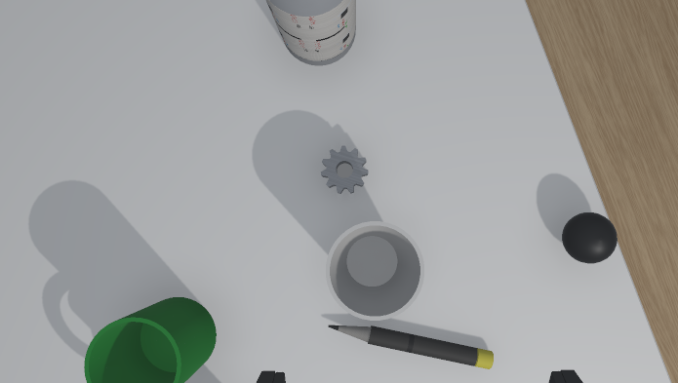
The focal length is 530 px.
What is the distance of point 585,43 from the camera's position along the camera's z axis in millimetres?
1120

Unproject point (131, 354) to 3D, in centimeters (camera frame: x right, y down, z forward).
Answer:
(-16.7, 13.2, 44.0)

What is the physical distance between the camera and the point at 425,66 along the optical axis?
1.535 ft

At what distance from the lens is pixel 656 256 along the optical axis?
1.095 metres

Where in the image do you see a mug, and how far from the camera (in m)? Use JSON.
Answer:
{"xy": [146, 357], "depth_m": 0.461}

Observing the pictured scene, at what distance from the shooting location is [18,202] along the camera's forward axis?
475mm

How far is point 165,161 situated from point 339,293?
0.200 m

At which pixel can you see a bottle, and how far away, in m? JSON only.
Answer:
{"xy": [311, 7], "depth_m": 0.340}

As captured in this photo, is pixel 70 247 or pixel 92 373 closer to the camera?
pixel 92 373

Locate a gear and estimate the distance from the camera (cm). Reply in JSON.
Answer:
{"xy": [340, 160], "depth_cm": 44.6}

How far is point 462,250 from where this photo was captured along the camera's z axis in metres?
0.459

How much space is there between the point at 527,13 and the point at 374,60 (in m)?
0.143

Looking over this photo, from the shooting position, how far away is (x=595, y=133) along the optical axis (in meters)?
1.111

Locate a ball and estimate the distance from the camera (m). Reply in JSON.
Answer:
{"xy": [589, 238], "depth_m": 0.416}

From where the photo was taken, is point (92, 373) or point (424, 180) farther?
point (424, 180)

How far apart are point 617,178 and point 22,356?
3.551 feet

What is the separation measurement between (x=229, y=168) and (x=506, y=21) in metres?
0.276

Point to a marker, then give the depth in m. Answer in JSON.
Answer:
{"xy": [419, 345], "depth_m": 0.442}

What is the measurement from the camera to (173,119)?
0.473 m

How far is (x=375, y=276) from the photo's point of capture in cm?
45.7

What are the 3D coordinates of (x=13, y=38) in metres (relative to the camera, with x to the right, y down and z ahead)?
(-0.282, -0.133, 0.482)

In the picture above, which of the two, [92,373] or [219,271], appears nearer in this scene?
[92,373]
